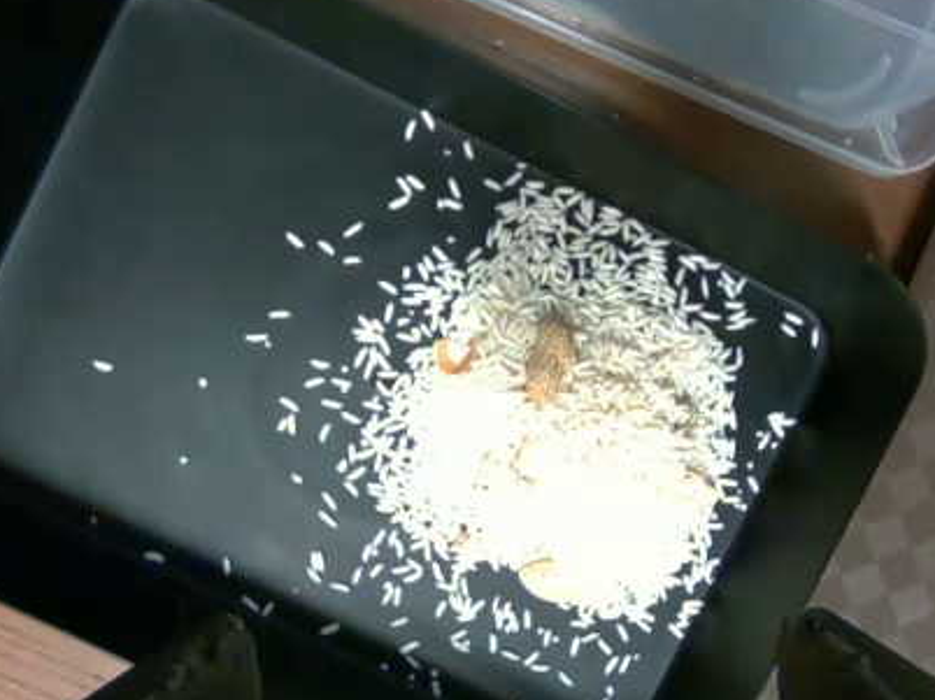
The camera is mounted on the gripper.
Input: Relative to the gripper, is the black tray at x=112, y=315 on the left?
Output: Yes.
Input: How much approach distance remains between the fingertips and the black tray at x=112, y=315?
Output: Approx. 150 millimeters.
